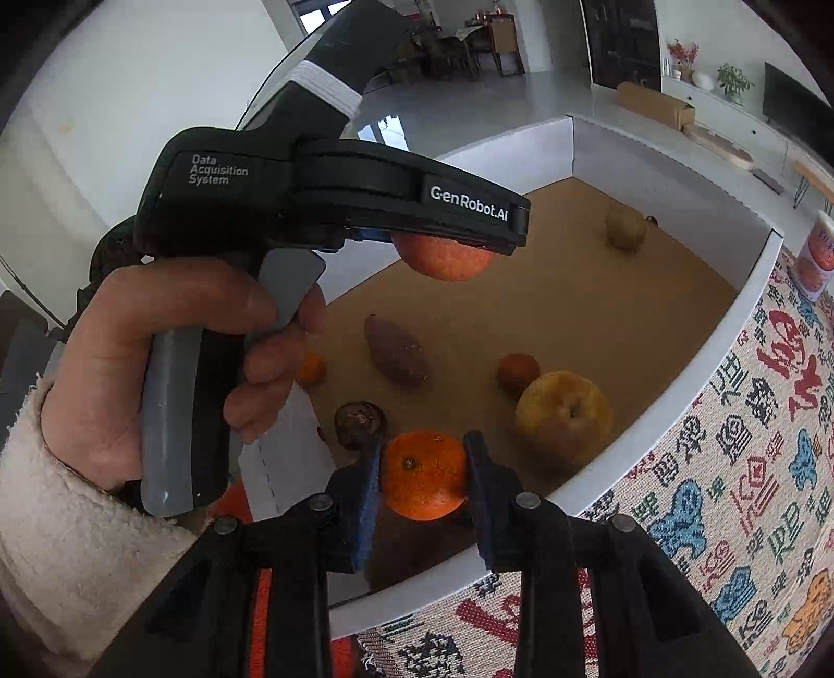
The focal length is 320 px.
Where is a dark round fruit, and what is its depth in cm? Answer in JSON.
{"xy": [360, 418], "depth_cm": 23.2}
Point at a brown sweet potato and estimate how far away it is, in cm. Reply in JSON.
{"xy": [395, 352], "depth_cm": 25.4}
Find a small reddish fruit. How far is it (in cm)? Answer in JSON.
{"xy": [517, 371], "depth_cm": 21.6}
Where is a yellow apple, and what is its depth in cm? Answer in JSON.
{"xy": [566, 415], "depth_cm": 16.5}
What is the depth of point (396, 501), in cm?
10.2
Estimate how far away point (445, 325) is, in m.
0.29
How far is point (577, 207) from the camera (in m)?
0.33
